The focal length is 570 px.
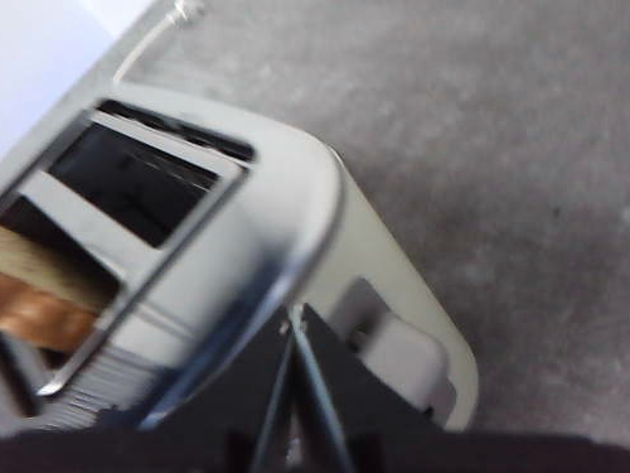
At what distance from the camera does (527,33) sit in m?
0.451

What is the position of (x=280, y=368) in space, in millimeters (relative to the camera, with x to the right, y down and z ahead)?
(-6, 23, 99)

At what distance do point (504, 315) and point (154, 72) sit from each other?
0.626m

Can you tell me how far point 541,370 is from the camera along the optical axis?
0.301 metres

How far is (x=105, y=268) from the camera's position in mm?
225

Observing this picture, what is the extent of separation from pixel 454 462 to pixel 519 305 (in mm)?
289

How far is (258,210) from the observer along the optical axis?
0.633 ft

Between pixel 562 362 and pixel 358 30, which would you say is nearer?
pixel 562 362

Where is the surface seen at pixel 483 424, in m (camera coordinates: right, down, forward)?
(0.085, 0.095, 0.299)

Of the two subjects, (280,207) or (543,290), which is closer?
(280,207)

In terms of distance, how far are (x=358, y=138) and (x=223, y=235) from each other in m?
0.307

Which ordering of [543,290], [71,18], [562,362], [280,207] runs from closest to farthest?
[280,207] < [562,362] < [543,290] < [71,18]

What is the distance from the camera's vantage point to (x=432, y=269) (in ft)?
1.205

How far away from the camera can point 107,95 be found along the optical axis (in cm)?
32.4

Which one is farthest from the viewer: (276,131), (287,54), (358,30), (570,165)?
(287,54)

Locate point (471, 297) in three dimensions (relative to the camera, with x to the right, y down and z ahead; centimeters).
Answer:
(9.3, 3.6, 34.2)

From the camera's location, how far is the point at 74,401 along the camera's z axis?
0.181 metres

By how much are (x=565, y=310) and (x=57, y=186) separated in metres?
0.273

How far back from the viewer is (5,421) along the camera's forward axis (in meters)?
0.195

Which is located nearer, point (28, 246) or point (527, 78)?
point (28, 246)

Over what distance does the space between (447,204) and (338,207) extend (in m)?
0.223

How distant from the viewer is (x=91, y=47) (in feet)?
4.049

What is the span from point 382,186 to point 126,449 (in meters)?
0.388
